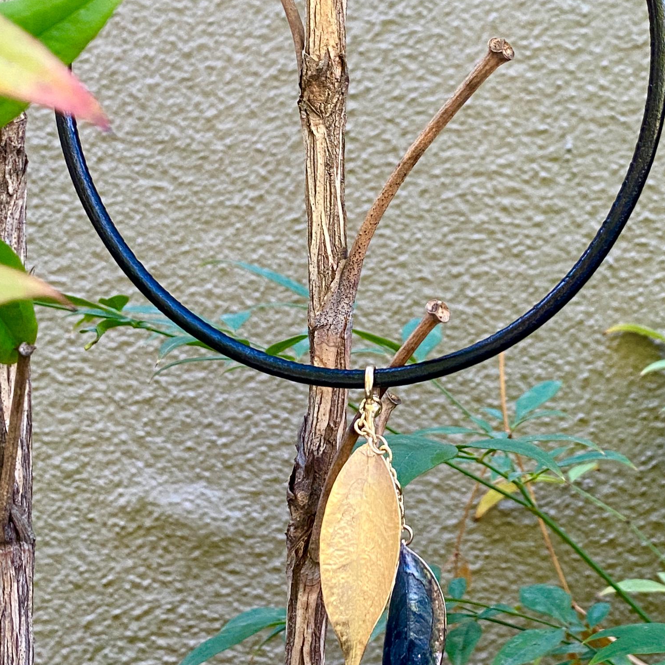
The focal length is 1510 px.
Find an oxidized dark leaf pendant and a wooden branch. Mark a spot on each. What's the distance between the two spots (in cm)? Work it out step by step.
Oxidized dark leaf pendant: pixel (412, 635), depth ≈ 33.9 cm
Wooden branch: pixel (412, 158), depth ≈ 34.8 cm
Offset across the image ≈ 10.8 cm
Depth offset = 34.8 - 33.9 = 0.9 cm
Straight-line distance = √(offset across the image² + depth offset²) = √(10.8² + 0.9²) = 10.8 cm
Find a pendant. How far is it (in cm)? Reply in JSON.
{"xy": [360, 540], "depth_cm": 32.8}
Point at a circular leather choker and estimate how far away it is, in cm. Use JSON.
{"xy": [649, 107], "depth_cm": 32.6}
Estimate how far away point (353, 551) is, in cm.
32.7
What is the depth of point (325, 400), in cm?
35.7
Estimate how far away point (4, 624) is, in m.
0.363
